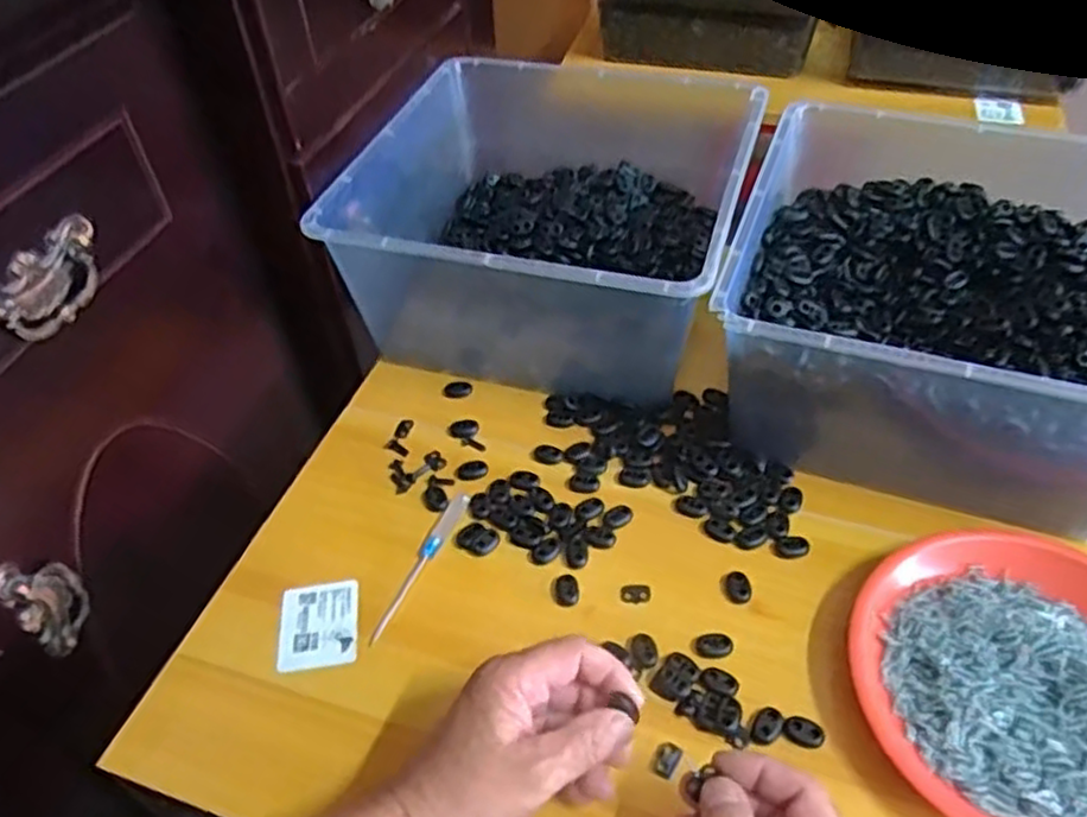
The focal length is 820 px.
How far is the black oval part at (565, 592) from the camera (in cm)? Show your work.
Opposite edges: (565, 574), (565, 607)
Actual span parallel to the image plane ≈ 2.2 cm
Span in the image = 607 − 574 = 33 px
Distance = focal length × actual span / span in the image = 820 × 2.2 / 33 = 54.7 cm
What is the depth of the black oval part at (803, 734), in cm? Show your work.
Opposite edges: (783, 722), (824, 742)
Actual span parallel to the image plane ≈ 2.6 cm
Span in the image = √((824 − 783)² + (742 − 722)²) = 46 px
Distance = focal length × actual span / span in the image = 820 × 2.6 / 46 = 46.3 cm
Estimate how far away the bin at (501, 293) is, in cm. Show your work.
Opposite edges: (301, 224), (731, 224)
Actual span parallel to the image plane ≈ 36.5 cm
Span in the image = 731 − 301 = 430 px
Distance = focal length × actual span / span in the image = 820 × 36.5 / 430 = 69.6 cm
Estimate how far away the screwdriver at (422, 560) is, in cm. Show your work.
Opposite edges: (467, 495), (369, 642)
Actual span parallel to the image plane ≈ 11.9 cm
Span in the image = √((467 − 369)² + (642 − 495)²) = 177 px
Distance = focal length × actual span / span in the image = 820 × 11.9 / 177 = 55.1 cm
